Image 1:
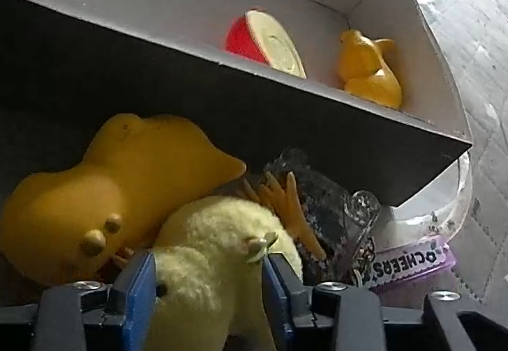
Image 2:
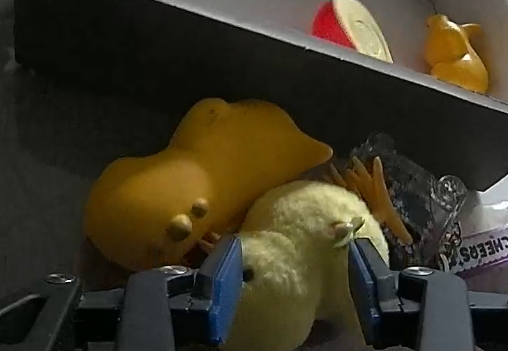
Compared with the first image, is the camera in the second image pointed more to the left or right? Left.
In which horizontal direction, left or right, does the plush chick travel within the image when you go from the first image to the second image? Right.
